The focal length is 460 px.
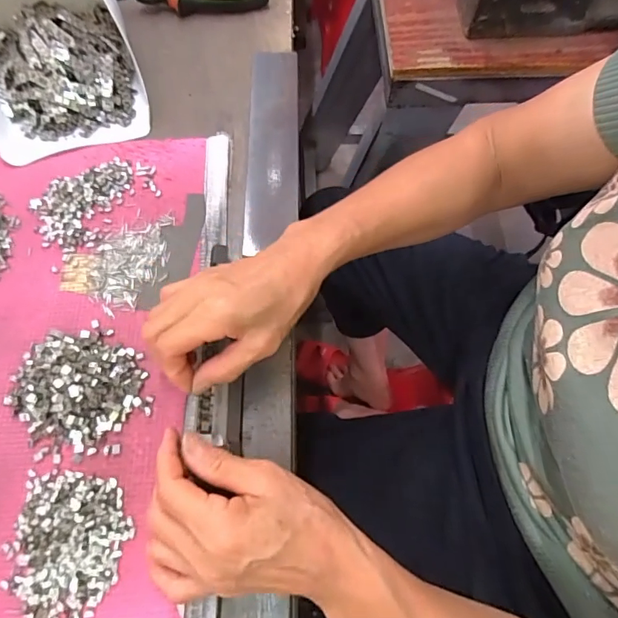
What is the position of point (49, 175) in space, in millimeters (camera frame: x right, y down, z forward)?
(-250, -129, 416)

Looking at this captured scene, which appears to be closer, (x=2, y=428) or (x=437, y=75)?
(x=2, y=428)

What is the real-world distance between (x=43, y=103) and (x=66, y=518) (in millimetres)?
368

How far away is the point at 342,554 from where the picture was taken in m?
0.285

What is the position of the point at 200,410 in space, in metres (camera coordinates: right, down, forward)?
(-0.080, 0.069, 0.343)

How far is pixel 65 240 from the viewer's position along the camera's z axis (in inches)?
15.53

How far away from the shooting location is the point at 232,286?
298mm

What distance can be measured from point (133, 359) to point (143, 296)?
5.2 centimetres

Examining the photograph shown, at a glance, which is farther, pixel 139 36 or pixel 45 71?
pixel 139 36

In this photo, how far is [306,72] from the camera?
4.602 ft

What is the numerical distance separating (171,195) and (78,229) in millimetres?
87

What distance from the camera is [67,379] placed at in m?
0.341

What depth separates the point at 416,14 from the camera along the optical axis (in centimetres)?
54.9

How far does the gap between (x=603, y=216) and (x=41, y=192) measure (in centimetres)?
44.7

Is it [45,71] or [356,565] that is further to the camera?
[45,71]

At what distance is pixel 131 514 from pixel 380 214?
0.273 meters

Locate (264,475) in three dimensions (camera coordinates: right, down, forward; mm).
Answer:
(-29, 98, 300)

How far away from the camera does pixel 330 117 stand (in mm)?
966

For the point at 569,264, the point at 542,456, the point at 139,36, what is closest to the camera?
the point at 569,264

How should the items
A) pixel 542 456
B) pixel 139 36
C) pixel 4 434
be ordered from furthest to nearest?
pixel 139 36 → pixel 542 456 → pixel 4 434

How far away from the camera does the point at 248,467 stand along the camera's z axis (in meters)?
0.304

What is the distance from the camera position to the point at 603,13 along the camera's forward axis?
513 mm

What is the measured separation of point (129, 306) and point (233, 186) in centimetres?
14.6
